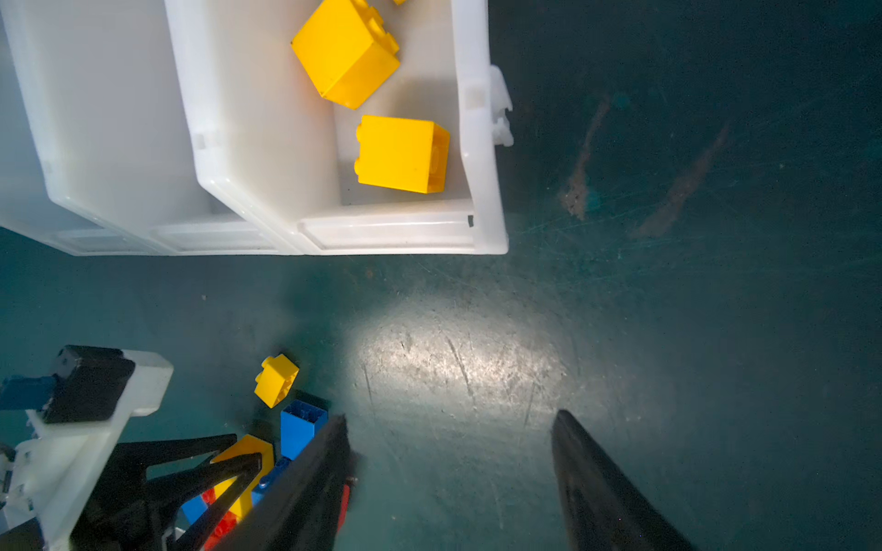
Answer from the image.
Which way is the yellow brick at (274, 379), left or right of the gripper jaws? Format: JSON
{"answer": "left"}
Which way is the blue brick at (304, 418), left or right of the gripper jaws? Format: JSON
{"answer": "left"}
Which way is the yellow lego at (402, 157), left or right of the gripper jaws? Format: JSON
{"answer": "left"}
Approach-axis distance from fingertips to the blue brick at (304, 418), please. (in mm) Format: JSON
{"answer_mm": 99}
